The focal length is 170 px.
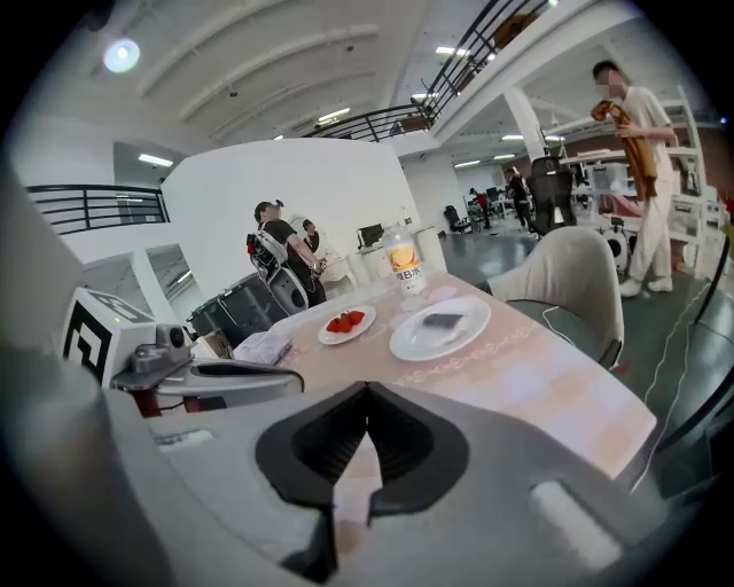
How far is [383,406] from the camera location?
0.083 m

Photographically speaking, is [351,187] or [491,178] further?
[491,178]

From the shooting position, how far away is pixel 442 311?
0.967 ft

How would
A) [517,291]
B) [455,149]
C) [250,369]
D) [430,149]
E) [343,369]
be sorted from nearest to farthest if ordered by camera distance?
[250,369] < [343,369] < [517,291] < [430,149] < [455,149]

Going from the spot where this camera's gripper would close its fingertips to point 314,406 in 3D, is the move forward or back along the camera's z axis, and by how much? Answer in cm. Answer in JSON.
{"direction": "back", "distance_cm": 3.8}

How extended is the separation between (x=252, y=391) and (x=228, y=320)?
2.602 metres

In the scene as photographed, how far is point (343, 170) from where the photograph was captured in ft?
6.846

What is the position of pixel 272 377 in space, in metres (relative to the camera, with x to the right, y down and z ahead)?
(-0.068, 0.059, 0.107)

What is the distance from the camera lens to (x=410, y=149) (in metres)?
3.257

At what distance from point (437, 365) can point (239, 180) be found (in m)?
3.131

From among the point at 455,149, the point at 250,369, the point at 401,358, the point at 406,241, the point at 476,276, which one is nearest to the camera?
the point at 250,369

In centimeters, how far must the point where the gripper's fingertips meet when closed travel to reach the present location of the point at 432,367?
14.2

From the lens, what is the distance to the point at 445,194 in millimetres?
4481

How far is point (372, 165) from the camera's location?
2.120 meters

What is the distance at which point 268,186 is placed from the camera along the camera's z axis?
1.996 m

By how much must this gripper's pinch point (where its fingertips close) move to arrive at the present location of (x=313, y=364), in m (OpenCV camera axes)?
(-0.101, 0.085, 0.216)

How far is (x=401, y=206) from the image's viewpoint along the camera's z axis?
1968 millimetres

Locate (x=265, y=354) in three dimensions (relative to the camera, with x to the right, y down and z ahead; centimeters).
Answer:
(-24.5, 14.4, 36.6)

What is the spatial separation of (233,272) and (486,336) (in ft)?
9.852

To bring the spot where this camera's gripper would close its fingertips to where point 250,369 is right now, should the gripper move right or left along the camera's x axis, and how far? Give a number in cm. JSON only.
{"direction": "left", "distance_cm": 8.3}

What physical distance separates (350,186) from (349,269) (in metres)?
1.174

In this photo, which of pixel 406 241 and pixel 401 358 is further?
pixel 406 241

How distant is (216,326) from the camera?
1944mm

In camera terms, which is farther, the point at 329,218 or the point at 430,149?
the point at 430,149

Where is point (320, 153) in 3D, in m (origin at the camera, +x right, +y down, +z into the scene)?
(-0.667, -1.991, 1.986)

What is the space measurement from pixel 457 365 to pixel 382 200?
2486 millimetres

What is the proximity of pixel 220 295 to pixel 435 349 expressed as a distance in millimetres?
2583
